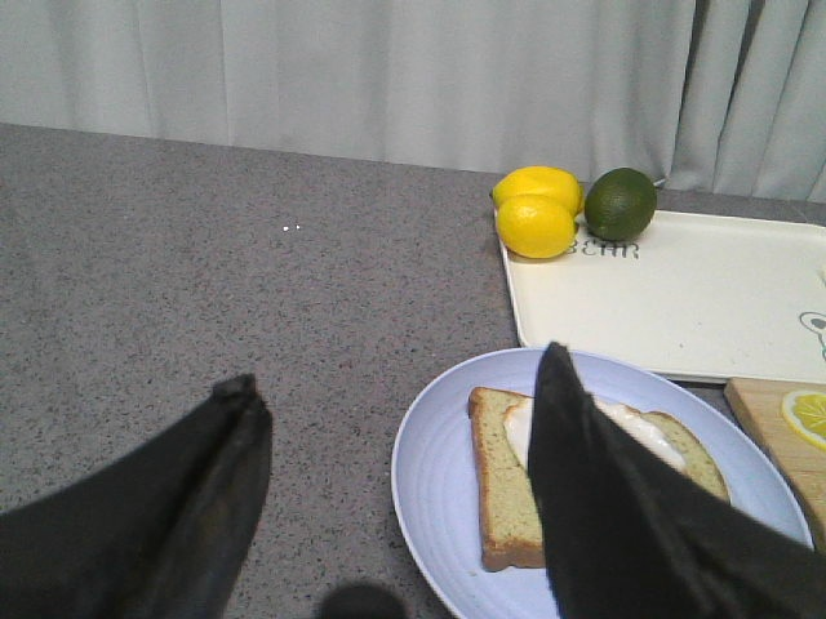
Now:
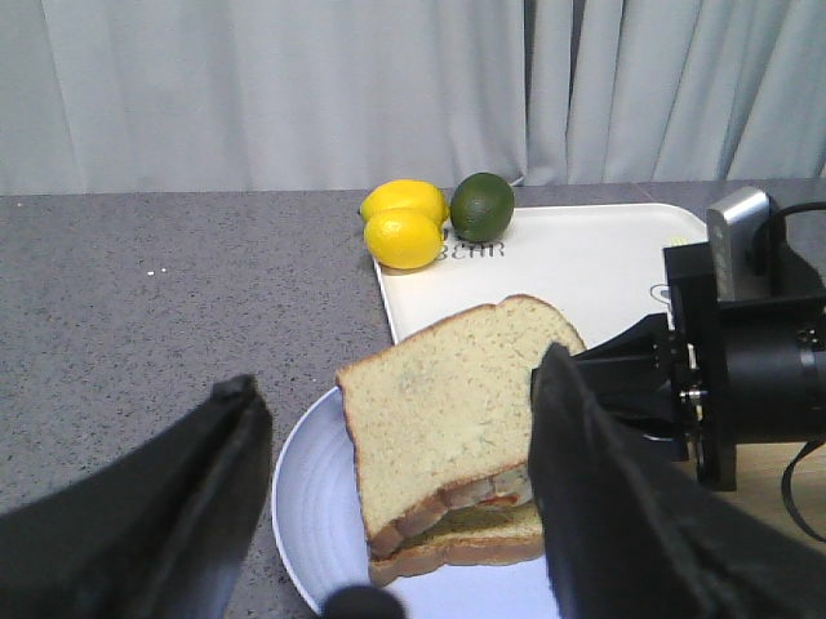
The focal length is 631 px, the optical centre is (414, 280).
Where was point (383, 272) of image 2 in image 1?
[510, 258]
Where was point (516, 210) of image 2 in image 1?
[657, 213]
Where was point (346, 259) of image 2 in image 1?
[472, 240]
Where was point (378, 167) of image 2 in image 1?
[513, 152]
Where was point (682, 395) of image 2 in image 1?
moved
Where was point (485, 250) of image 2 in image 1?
[618, 250]
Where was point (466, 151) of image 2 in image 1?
[607, 145]
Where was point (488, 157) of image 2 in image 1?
[629, 154]
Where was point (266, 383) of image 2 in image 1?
[387, 350]
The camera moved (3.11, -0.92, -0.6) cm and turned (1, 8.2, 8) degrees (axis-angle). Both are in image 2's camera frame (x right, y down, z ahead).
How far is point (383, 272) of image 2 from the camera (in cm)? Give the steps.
Same point in image 1: (510, 258)
Lens distortion: small
Without the rotation = (510, 258) rotated by (-1, -8.2, -8) degrees = (416, 262)
Disparity in x = 416 − 383 = 33 px
Pixels from centre = 416 − 414 = 2 px
Depth = (focal length × move right − pixels from centre × move ahead) / disparity = (631 × 3.11 − 2 × (-0.6)) / 33 = (1962.41 − (-1.2)) / 33 = 1963.61 / 33 = 59.5 cm
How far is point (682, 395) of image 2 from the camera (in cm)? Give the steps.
Same point in image 1: it moved, so can't triangulate
Estimated depth ≈ 27.7 cm
